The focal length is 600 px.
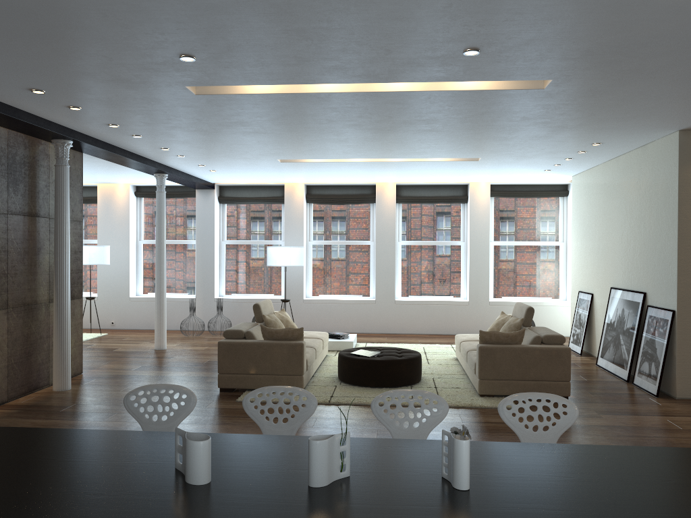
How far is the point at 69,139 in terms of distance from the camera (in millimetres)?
6838

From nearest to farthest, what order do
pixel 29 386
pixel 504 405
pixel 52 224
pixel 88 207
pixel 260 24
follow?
pixel 504 405
pixel 260 24
pixel 29 386
pixel 52 224
pixel 88 207

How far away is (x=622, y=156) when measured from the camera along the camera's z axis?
8.29m

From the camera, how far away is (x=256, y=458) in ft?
8.38

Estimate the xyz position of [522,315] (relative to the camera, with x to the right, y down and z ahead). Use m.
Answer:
(2.27, 0.72, 7.68)

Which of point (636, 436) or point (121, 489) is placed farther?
point (636, 436)

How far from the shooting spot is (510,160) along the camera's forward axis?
8851 millimetres

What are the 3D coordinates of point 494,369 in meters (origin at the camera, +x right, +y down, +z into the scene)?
(1.65, 1.23, 6.61)

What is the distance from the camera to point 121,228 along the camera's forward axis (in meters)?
12.4

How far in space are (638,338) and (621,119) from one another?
10.1ft

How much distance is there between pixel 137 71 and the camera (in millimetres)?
4605

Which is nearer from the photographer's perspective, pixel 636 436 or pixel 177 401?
pixel 177 401

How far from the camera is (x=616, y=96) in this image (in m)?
5.26

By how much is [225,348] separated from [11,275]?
2.40 meters

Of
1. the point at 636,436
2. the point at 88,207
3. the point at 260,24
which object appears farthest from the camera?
the point at 88,207

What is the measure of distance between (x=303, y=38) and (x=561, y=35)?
64.6 inches

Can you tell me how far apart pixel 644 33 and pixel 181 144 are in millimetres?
5623

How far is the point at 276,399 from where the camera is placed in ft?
21.2

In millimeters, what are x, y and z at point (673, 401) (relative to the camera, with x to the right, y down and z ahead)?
(3592, 1565, 6560)

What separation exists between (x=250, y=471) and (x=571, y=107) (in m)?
4.71

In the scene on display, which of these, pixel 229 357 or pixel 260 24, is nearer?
pixel 260 24

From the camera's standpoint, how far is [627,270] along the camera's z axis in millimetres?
8082

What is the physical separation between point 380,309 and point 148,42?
858 centimetres
